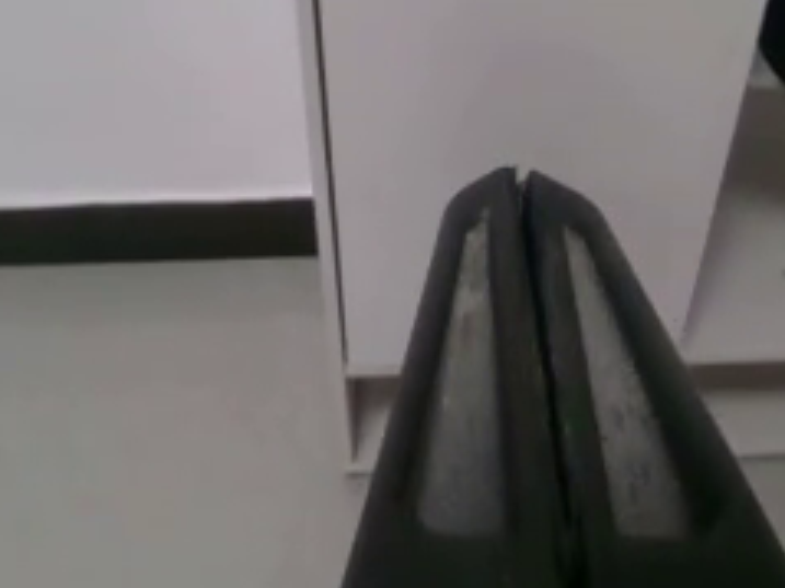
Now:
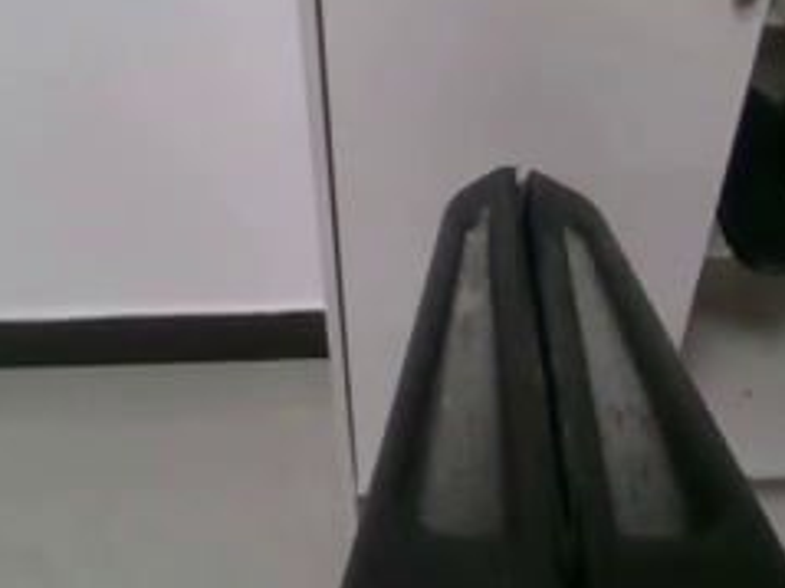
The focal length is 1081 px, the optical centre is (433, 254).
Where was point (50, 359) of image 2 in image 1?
[11, 256]
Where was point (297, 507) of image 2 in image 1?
[282, 410]
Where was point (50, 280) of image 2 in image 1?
[8, 161]
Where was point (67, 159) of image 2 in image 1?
[23, 10]
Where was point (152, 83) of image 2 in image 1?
out of view
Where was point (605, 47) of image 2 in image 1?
out of view
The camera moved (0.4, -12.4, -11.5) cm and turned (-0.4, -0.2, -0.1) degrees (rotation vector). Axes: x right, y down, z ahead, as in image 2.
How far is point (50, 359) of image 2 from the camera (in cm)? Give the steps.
Same point in image 1: (11, 256)
Lens distortion: small
Corrected for the turn = (11, 256) rotated by (0.4, 0.2, 0.1) degrees = (15, 248)
Parallax in y = 248 - 359 = -111 px
Pixels from centre = 248 - 254 = -6 px
Depth = (focal length · move down - pixels from centre · move ahead) / parallax = (1081 · (-12.4) - (-6) · (-11.5)) / (-111) = (-13404.4 - 69) / (-111) = -13473.4 / (-111) = 121.4 cm
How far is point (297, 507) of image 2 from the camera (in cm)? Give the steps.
Same point in image 1: (282, 410)
Lens distortion: small
Corrected for the turn = (282, 410) rotated by (0.4, 0.2, 0.1) degrees = (286, 402)
Parallax in y = 402 - 507 = -105 px
Pixels from centre = 402 - 254 = 148 px
Depth = (focal length · move down - pixels from centre · move ahead) / parallax = (1081 · (-12.4) - 148 · (-11.5)) / (-105) = (-13404.4 - (-1702)) / (-105) = -11702.4 / (-105) = 111.5 cm
